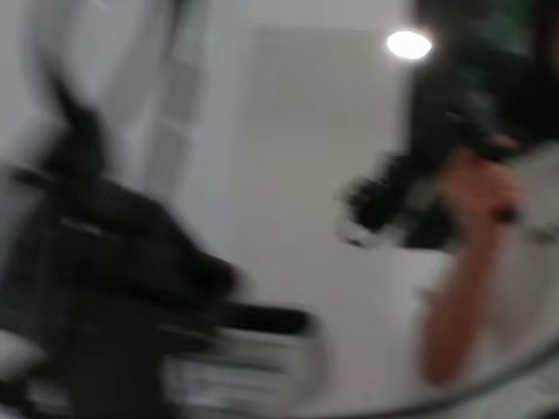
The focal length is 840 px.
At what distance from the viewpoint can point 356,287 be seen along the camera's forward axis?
1567 millimetres

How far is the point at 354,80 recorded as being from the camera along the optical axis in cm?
168.8

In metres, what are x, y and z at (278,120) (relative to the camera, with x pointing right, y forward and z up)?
(-0.003, 1.631, 0.174)

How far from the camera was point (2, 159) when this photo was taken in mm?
859

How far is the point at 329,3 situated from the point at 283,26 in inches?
4.66

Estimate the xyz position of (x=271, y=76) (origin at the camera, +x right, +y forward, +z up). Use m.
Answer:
(-0.016, 1.660, 0.265)

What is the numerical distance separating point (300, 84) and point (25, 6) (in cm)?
81.9

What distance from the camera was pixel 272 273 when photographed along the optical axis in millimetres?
1529

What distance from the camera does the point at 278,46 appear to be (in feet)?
5.51

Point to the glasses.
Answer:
(115,13)

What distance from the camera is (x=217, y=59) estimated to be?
3.232ft

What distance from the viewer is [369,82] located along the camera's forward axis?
169.1 centimetres

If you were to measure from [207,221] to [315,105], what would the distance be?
31.48 inches

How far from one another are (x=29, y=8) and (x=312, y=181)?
30.93 inches

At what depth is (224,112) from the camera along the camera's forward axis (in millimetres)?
971

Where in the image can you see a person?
[555,150]
